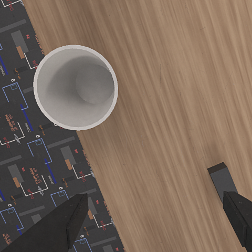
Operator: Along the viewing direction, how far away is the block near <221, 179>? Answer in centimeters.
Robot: 32.5 cm.
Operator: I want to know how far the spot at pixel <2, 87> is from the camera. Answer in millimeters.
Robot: 1154 mm.
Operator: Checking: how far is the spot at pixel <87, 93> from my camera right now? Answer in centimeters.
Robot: 33.3 cm.
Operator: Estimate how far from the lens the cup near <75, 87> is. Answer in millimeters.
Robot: 332 mm.
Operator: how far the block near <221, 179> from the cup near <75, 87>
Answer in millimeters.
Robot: 210 mm.
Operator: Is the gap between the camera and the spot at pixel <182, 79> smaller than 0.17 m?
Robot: No.
